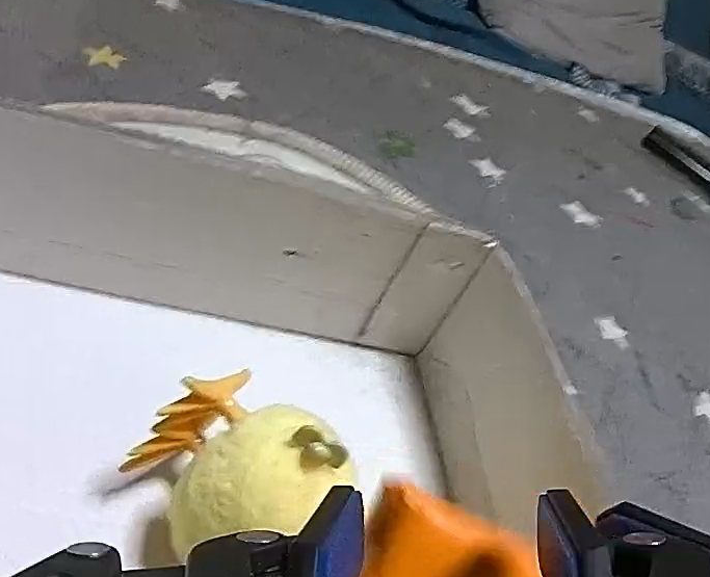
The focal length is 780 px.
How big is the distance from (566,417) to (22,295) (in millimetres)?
197

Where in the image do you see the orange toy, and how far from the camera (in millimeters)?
[449, 576], 160 millimeters

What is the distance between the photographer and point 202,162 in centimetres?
25.8

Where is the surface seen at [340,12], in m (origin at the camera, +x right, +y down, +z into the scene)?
(-0.041, -0.575, 1.550)

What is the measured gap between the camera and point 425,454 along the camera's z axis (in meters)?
0.292

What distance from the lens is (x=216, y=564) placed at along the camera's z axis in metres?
0.096

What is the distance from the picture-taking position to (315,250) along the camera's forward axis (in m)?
0.288

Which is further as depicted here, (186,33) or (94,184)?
(186,33)

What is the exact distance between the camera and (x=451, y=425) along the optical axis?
0.294 meters

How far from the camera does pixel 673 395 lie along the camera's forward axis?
1.293 feet

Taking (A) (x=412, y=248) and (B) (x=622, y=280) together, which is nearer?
(A) (x=412, y=248)

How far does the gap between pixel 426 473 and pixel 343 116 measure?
10.34 inches

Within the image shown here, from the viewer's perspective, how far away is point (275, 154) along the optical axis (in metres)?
0.416

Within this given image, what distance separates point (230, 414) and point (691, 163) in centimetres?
59.7

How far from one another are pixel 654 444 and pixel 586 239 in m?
0.170

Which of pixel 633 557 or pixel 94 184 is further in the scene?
pixel 94 184

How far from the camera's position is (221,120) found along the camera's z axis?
418mm

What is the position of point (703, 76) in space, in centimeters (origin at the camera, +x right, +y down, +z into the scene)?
(110.3, -69.9, 225.0)
